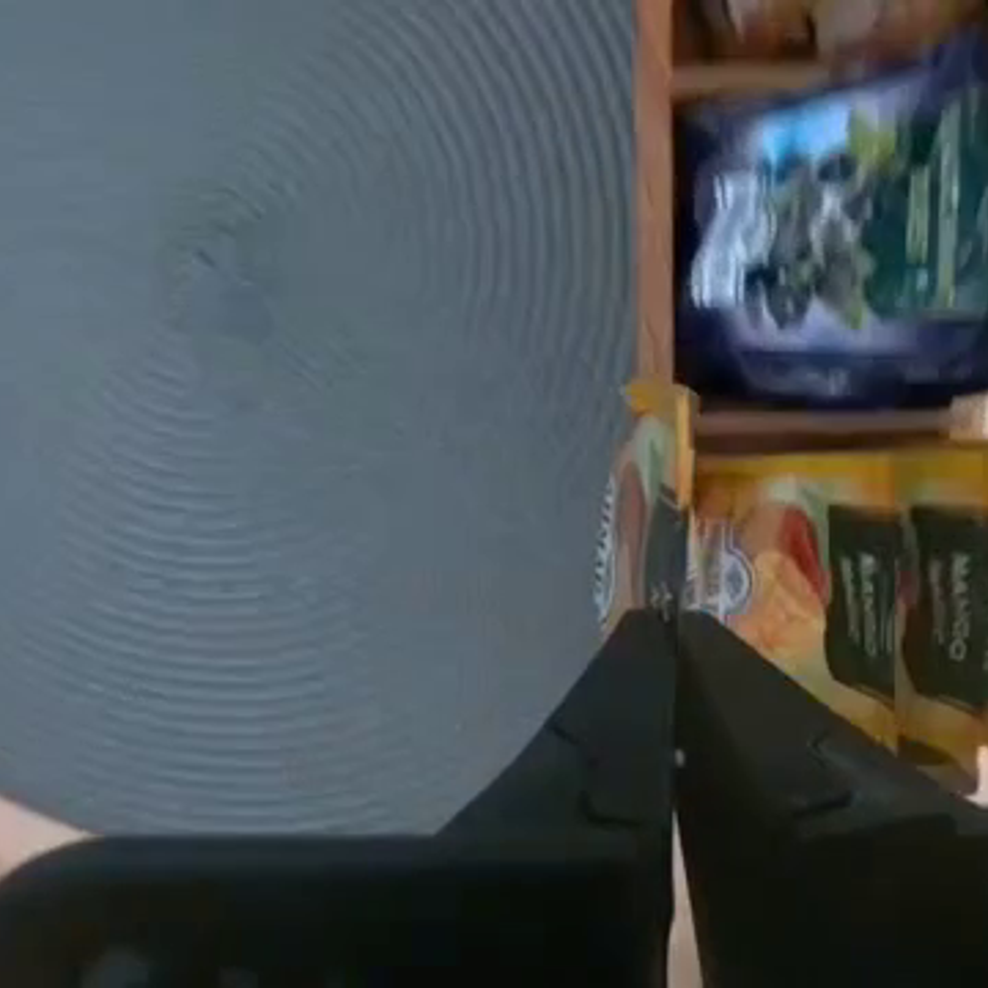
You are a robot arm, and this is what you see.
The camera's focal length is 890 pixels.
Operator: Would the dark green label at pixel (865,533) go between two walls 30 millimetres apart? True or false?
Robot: true
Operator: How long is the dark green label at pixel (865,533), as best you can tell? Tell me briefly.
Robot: Measured end to end, the dark green label at pixel (865,533) is approximately 39 millimetres.
